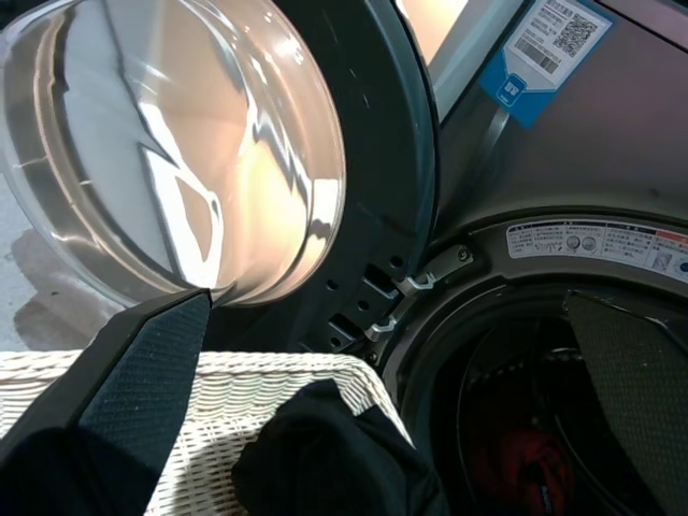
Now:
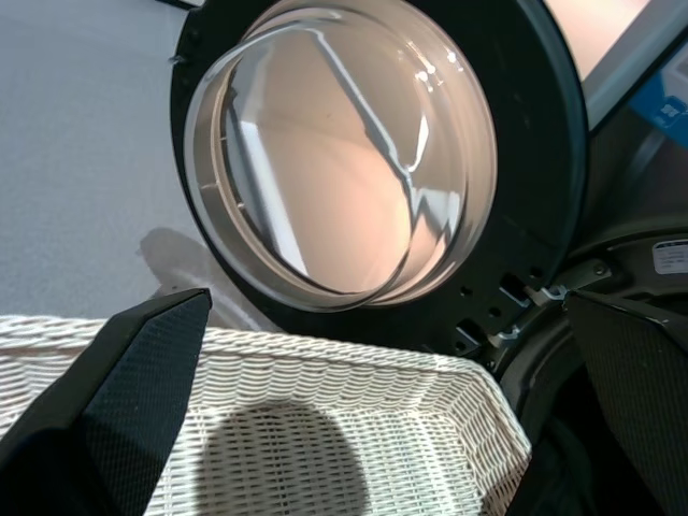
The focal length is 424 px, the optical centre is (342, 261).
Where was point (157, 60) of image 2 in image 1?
hidden
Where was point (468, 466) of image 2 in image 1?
hidden
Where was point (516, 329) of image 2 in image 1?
[393, 320]
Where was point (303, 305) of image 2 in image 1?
hidden
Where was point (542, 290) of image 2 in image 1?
[407, 280]
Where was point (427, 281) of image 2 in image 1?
[290, 277]
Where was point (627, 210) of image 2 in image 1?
[482, 193]
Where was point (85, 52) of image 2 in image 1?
out of view
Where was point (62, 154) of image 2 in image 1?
out of view
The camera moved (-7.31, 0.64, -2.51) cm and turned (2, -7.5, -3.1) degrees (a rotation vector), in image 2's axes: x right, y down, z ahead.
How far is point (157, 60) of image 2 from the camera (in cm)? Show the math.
Match in image 1: hidden, so can't triangulate
Depth by eye ≈ 116.6 cm
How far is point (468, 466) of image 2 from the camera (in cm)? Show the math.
Match in image 1: hidden, so can't triangulate
Depth by eye ≈ 39.0 cm
